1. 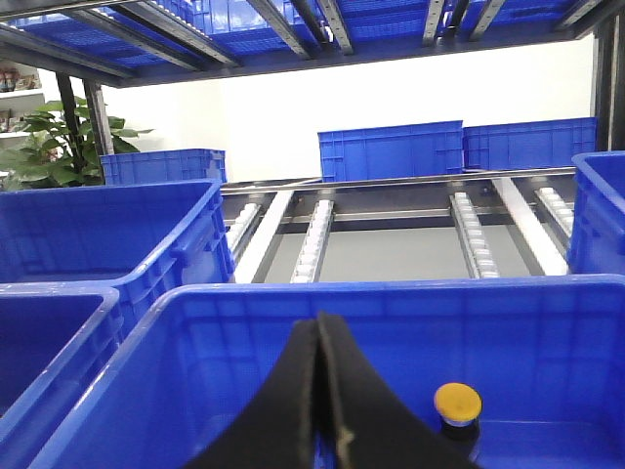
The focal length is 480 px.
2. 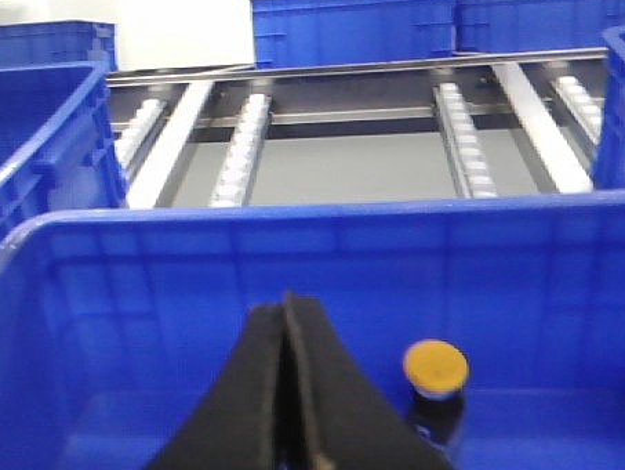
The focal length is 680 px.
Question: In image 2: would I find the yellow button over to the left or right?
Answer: Right

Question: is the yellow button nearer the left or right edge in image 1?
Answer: Right

